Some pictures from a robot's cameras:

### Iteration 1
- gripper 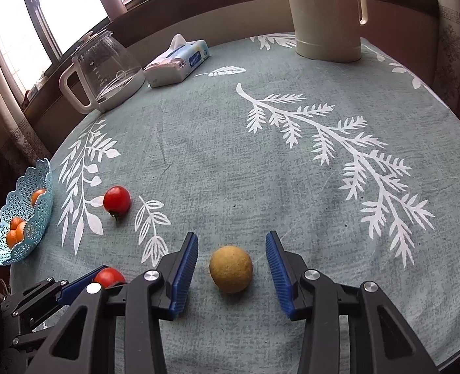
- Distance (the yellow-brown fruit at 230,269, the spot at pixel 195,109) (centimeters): 21

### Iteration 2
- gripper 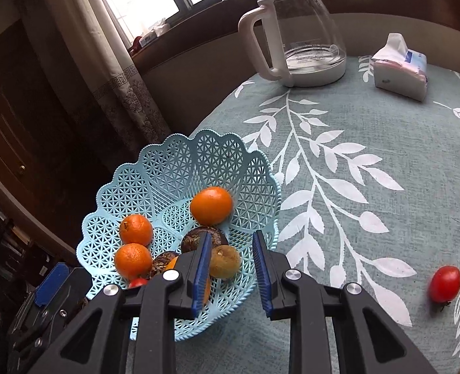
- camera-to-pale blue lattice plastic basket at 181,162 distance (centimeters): 25
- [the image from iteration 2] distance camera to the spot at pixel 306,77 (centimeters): 30
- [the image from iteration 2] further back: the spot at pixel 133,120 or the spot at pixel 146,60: spot at pixel 133,120
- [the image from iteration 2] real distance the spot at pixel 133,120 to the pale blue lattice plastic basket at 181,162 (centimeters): 77
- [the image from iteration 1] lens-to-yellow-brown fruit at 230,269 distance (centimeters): 11
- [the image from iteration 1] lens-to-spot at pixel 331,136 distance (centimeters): 16
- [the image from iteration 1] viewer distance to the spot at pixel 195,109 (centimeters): 25
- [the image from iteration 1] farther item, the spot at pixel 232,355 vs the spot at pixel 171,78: spot at pixel 171,78
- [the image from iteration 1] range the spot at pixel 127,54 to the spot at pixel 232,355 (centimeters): 57
